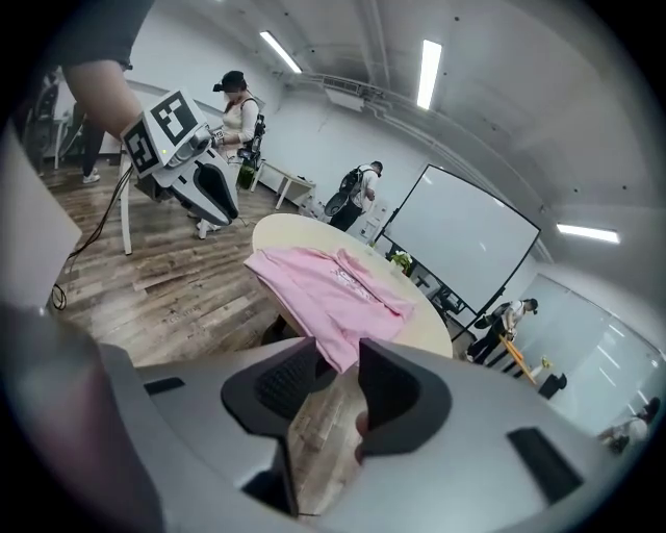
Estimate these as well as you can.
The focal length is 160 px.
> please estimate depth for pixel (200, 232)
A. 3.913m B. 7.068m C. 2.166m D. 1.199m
D. 1.199m
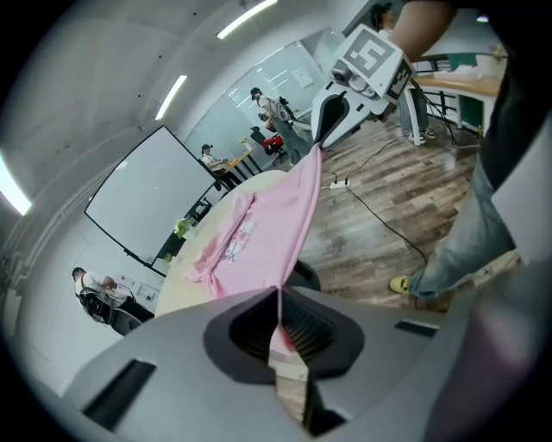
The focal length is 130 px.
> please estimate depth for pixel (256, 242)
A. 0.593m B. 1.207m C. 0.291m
C. 0.291m
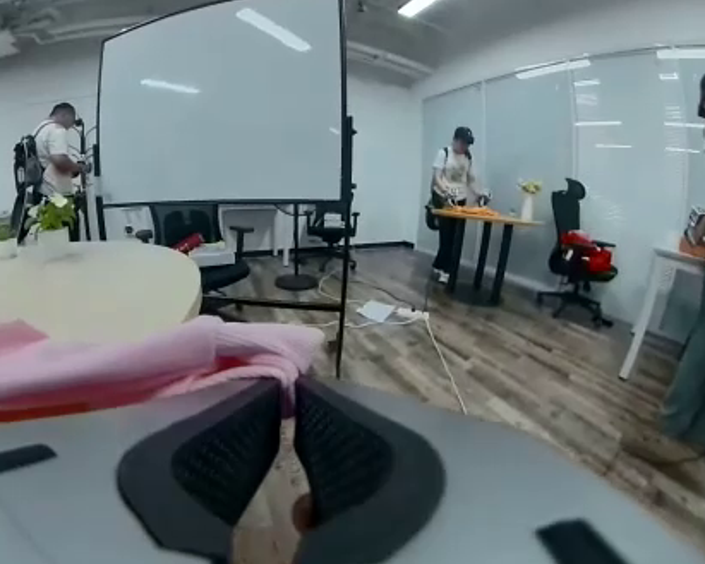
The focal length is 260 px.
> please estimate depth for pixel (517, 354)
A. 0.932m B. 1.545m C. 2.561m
B. 1.545m
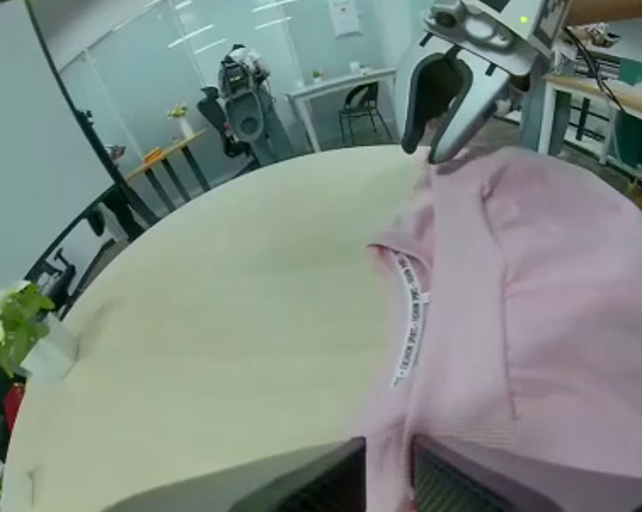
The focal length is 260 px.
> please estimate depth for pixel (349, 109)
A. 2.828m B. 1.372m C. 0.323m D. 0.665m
A. 2.828m
